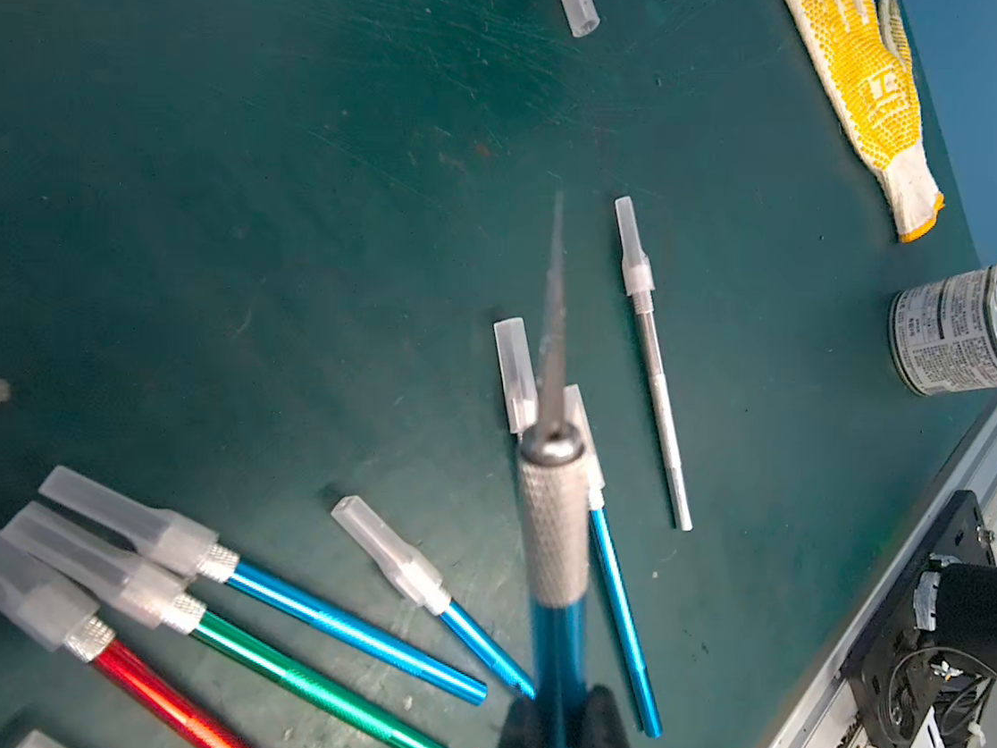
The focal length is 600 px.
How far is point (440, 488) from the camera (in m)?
0.206
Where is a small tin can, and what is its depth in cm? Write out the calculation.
Pixel: (962, 323)
Edge pixels: (955, 276), (973, 388)
Size in the image = sqrt((973 - 955)^2 + (388 - 276)^2) = 113 px
Real size: about 6.8 cm
Distance from the camera = focal length * real size / size in the image = 600 * 6.8 / 113 = 36.1 cm
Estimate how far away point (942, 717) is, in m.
0.379
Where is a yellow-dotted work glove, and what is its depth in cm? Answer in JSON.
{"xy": [855, 33], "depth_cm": 40.0}
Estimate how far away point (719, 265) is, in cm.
30.6
